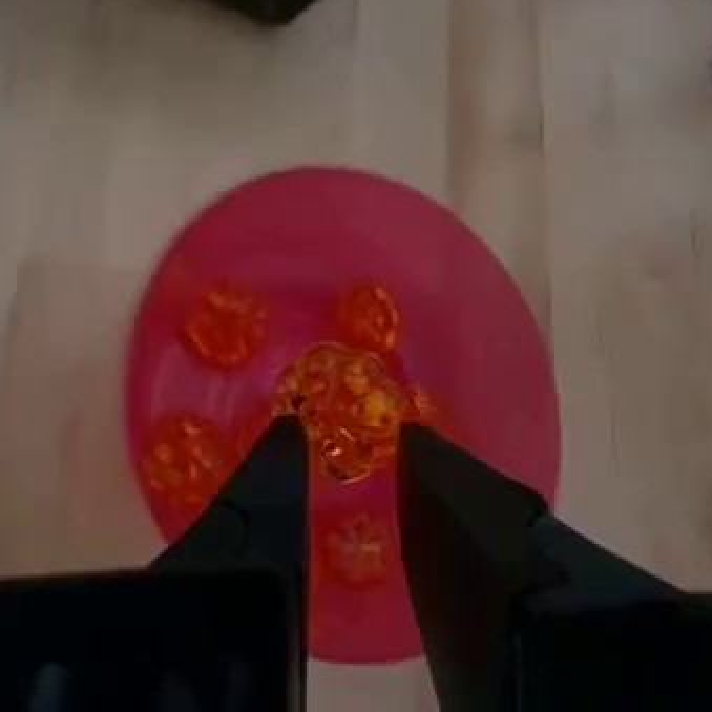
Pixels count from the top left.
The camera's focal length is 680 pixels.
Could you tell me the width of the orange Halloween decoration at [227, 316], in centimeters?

2.1 centimeters.

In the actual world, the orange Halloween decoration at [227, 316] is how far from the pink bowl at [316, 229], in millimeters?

42 millimeters.

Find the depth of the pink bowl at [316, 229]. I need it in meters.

0.211 meters.

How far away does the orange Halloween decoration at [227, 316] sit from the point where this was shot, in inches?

7.6 inches.

